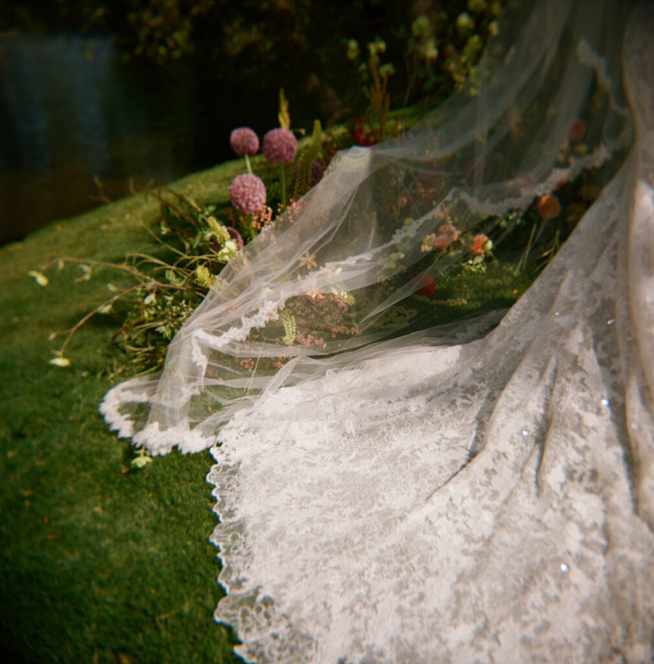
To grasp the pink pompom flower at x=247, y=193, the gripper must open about 94 millimeters.
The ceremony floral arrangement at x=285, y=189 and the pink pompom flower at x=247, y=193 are 158 millimeters apart.
